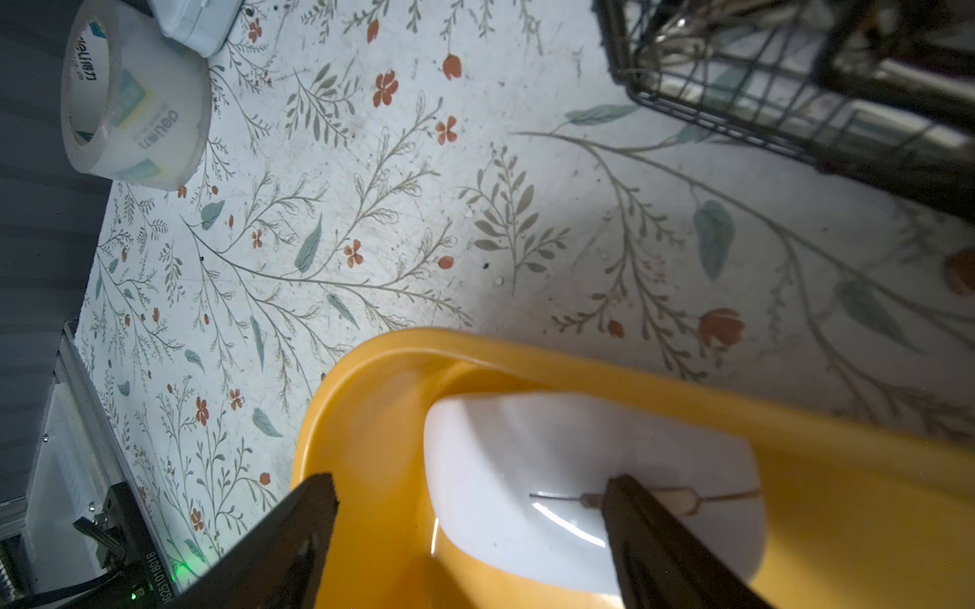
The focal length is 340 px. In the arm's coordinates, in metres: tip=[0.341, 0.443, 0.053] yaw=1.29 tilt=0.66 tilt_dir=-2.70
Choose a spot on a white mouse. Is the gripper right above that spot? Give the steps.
White mouse: at (482, 458)
Where the gripper would land: (501, 467)
Gap right in the picture ~ -0.007 m
Gap up in the picture ~ 0.001 m
Picture right, in the arm's axes = (cos(yaw), sin(yaw)) = (cos(1.29), sin(1.29)) = (0.277, 0.961)
Picture up, in the arm's axes = (-sin(yaw), cos(yaw)) = (-0.961, 0.277)
Move = gap right * picture right + gap up * picture up = -0.007 * (0.277, 0.961) + 0.001 * (-0.961, 0.277) = (-0.003, -0.006) m
Goal = tip + move = (0.341, 0.443) + (-0.003, -0.006) = (0.338, 0.437) m
Length of the move = sqrt((-0.003)**2 + (-0.006)**2) = 0.007 m
Lined up (within 0.02 m)? 0.007 < 0.02, so yes
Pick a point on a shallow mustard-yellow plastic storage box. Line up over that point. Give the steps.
Shallow mustard-yellow plastic storage box: at (868, 493)
Where the gripper would land: (501, 467)
Gap right in the picture ~ 0.095 m
Gap up in the picture ~ 0.003 m
Picture right, in the arm's axes = (cos(yaw), sin(yaw)) = (cos(1.29), sin(1.29)) = (0.277, 0.961)
Picture up, in the arm's axes = (-sin(yaw), cos(yaw)) = (-0.961, 0.277)
Move = gap right * picture right + gap up * picture up = 0.095 * (0.277, 0.961) + 0.003 * (-0.961, 0.277) = (0.023, 0.092) m
Goal = tip + move = (0.341, 0.443) + (0.023, 0.092) = (0.364, 0.535) m
Length of the move = sqrt(0.023**2 + 0.092**2) = 0.095 m
Lined up already (within 0.02 m)? 0.095 >= 0.02, so no
